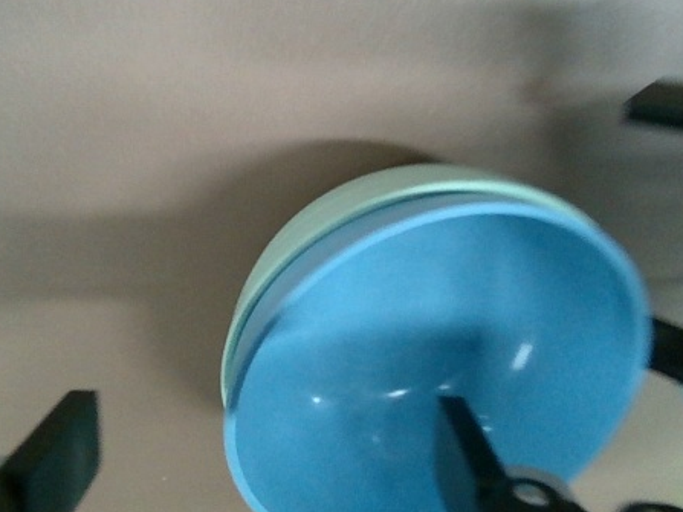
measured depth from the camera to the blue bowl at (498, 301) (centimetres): 22.3
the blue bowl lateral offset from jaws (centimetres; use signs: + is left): -8.3
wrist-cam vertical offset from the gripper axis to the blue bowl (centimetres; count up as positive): +2.1
